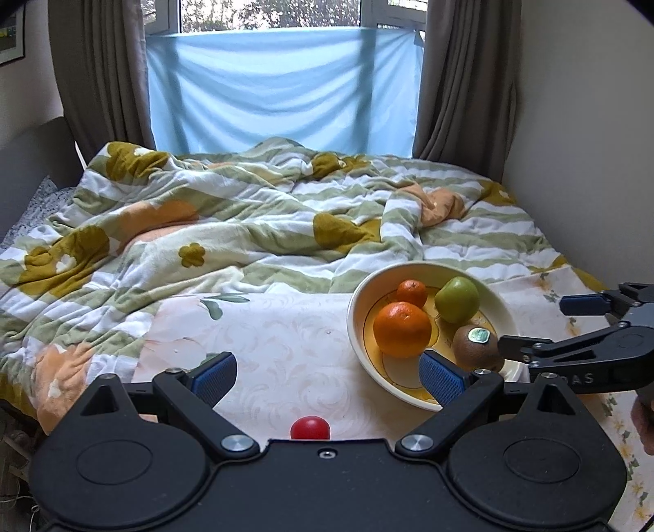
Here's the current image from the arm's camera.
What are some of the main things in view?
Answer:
Bowl, fruit, bedding, curtains, window, robot gripper
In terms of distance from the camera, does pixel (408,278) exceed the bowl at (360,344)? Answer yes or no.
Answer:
yes
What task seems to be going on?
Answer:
Picking and placing fruit
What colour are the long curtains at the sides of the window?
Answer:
Greyish brown
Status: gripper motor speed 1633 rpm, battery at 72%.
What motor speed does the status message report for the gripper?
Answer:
The gripper motor speed is 1633 rpm.
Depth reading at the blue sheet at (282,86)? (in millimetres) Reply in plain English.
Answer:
The blue sheet at (282,86) appears at a camera distance of 1137 mm.
